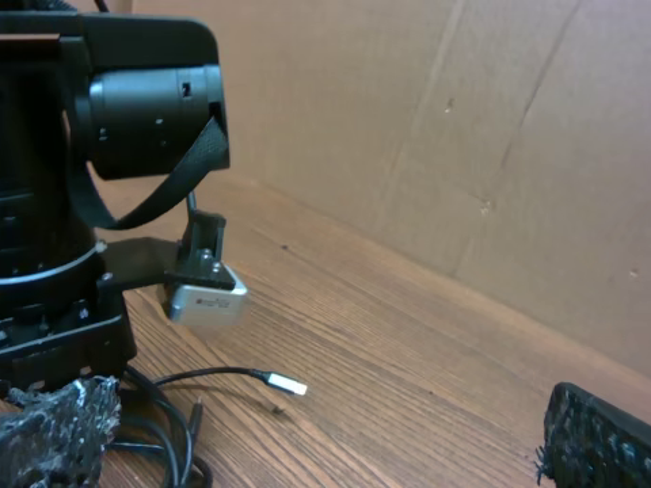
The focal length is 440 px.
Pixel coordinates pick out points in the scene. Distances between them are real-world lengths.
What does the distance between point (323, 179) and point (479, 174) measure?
25.2 cm

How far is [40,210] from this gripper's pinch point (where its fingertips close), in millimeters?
156

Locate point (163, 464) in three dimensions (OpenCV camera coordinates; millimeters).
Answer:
(-101, 138, 276)

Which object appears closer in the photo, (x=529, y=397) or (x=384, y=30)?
(x=529, y=397)

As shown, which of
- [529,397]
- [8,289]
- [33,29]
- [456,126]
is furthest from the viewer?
[456,126]

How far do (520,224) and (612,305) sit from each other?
0.488ft

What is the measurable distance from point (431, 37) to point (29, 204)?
56.4cm

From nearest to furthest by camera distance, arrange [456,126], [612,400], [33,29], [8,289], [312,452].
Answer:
1. [33,29]
2. [8,289]
3. [312,452]
4. [612,400]
5. [456,126]

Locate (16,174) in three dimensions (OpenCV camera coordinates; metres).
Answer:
(-0.121, -0.027, 0.173)

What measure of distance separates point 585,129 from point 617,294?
0.208 metres

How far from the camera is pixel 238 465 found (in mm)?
289

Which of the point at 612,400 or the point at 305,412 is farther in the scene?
the point at 612,400

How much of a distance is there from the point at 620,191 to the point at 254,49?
1.964 ft

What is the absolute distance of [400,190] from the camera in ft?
2.172

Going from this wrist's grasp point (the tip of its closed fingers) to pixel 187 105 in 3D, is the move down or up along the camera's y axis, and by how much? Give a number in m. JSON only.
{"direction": "up", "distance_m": 0.090}

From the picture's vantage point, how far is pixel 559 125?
21.15 inches

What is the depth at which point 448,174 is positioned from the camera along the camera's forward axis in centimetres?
62.0

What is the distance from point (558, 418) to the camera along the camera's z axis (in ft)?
0.296

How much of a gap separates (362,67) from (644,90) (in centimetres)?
36.3

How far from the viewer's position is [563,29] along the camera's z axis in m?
0.518

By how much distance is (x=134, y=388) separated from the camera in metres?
0.320

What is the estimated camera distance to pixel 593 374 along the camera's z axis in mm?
497

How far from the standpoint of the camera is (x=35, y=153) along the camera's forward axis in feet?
0.578

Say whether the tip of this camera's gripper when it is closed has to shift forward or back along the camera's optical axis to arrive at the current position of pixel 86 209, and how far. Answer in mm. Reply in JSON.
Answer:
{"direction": "forward", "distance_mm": 99}

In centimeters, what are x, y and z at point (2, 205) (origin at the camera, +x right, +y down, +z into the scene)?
(-12.8, -1.5, 17.5)

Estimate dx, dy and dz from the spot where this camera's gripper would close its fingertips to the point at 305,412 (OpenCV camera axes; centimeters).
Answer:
(-1.7, 9.7, 24.8)
